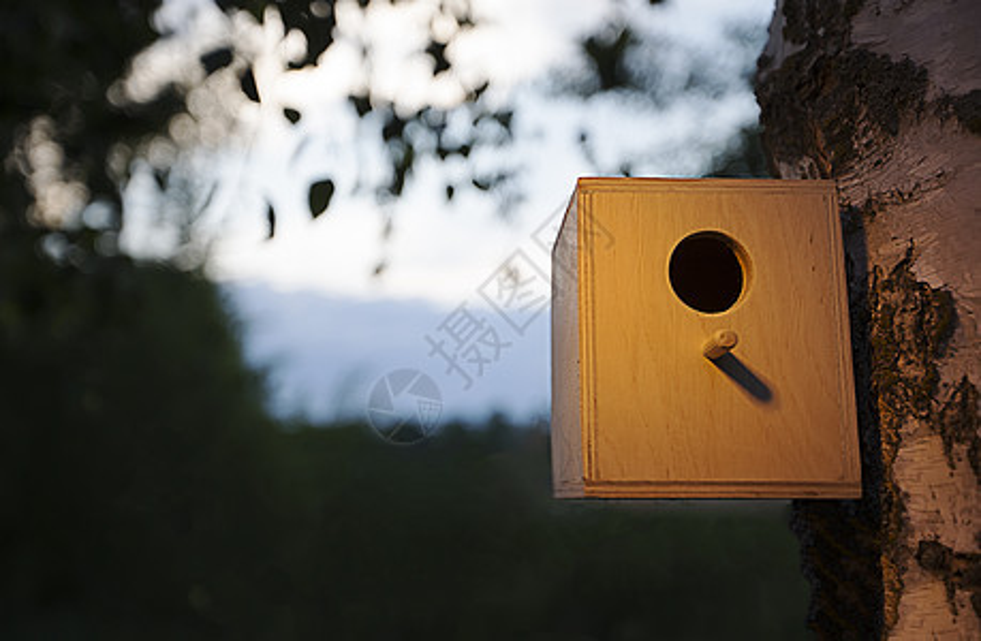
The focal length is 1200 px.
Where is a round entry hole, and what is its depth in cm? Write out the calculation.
Location: (708, 272)
Endpoints: (697, 233), (717, 313)
Size in pixels = √((717 − 697)² + (313 − 233)²) = 82 px
Actual size ≈ 5.3 cm
Distance from the camera = focal length × actual size ÷ size in pixels = 1200 × 5.3 ÷ 82 = 77.6 cm
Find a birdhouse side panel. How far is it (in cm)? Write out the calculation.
Location: (567, 362)
Endpoints: (567, 496), (573, 197)
Size in pixels = √((573 − 567)² + (496 − 197)²) = 299 px
Actual size ≈ 17.7 cm
Distance from the camera = focal length × actual size ÷ size in pixels = 1200 × 17.7 ÷ 299 = 71.0 cm
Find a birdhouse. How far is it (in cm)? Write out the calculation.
Location: (702, 340)
Endpoints: (672, 182), (727, 494)
Size in pixels = √((727 − 672)² + (494 − 182)²) = 317 px
Actual size ≈ 16.6 cm
Distance from the camera = focal length × actual size ÷ size in pixels = 1200 × 16.6 ÷ 317 = 62.8 cm
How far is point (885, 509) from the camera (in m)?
0.641
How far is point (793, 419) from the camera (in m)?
0.626
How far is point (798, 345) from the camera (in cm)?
63.5
